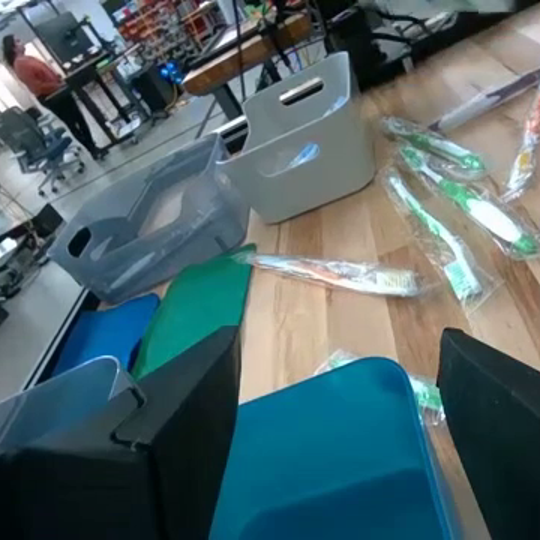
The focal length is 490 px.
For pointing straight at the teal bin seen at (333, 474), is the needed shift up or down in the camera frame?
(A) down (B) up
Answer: (A) down
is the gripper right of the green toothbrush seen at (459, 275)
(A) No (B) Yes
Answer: (A) No
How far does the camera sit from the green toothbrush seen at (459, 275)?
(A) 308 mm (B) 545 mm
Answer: (A) 308 mm
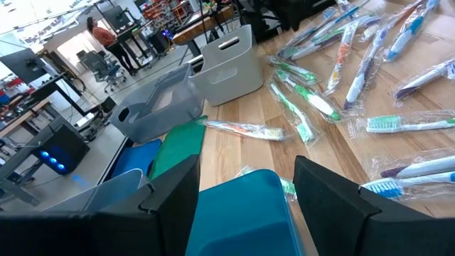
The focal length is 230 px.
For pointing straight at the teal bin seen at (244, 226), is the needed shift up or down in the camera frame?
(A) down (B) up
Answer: (A) down
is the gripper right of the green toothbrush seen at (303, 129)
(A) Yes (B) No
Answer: (B) No
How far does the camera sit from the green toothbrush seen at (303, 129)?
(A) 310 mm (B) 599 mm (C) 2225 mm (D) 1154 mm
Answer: (A) 310 mm
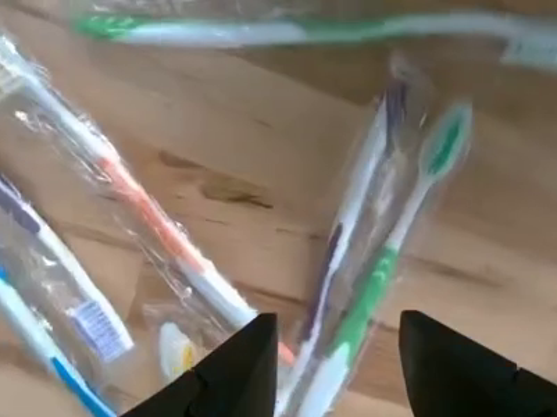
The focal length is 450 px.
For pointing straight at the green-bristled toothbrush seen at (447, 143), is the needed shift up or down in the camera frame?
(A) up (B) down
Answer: (A) up
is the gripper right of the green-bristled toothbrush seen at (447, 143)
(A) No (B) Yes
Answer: (A) No
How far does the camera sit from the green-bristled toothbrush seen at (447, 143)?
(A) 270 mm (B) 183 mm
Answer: (B) 183 mm
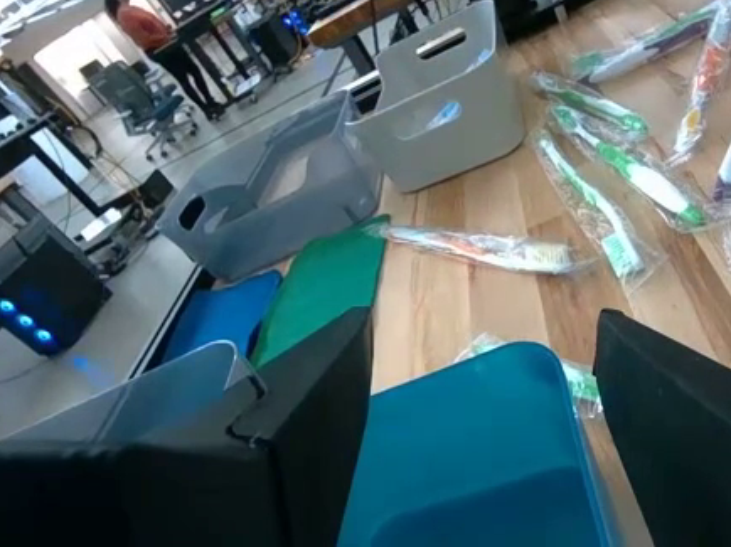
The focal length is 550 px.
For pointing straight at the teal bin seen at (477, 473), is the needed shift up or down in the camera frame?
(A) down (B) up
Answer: (A) down
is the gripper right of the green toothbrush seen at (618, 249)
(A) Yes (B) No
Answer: (B) No
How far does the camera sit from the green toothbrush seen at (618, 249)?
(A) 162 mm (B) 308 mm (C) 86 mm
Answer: (B) 308 mm
